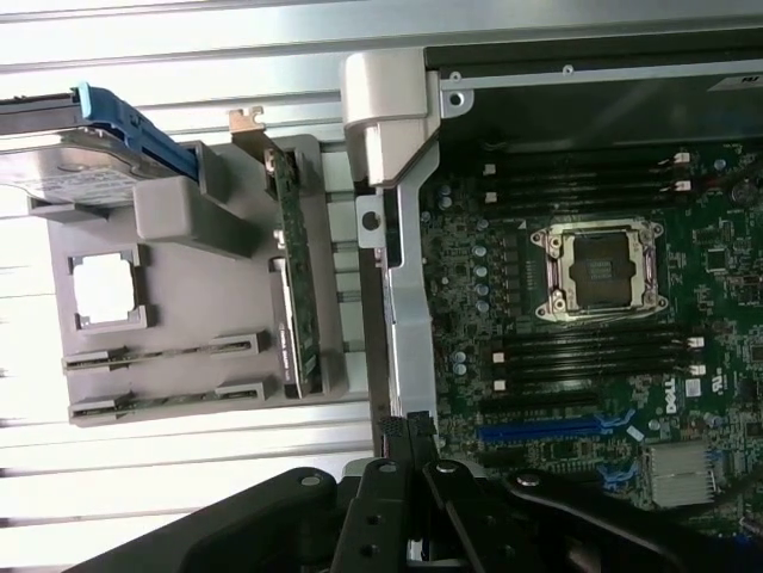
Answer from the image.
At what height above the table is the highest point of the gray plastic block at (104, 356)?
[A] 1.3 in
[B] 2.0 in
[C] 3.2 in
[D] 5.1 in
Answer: [A] 1.3 in
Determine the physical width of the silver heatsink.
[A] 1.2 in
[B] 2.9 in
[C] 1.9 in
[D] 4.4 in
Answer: [C] 1.9 in
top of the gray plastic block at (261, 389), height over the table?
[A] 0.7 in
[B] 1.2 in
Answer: [B] 1.2 in
